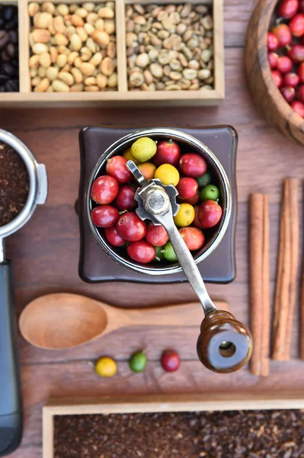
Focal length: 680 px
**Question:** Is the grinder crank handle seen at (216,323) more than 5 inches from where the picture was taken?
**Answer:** Yes

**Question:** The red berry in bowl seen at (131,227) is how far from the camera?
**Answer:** Maybe 14.7 inches.

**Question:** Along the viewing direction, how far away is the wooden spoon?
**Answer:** Approximately 19.5 inches.

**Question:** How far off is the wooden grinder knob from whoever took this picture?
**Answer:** Roughly 13.4 inches.

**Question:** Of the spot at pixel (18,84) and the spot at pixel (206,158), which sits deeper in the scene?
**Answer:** The spot at pixel (18,84) sits farther back.

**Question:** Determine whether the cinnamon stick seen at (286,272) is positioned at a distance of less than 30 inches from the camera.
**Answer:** Yes

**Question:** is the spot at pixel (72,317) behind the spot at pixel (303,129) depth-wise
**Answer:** Yes

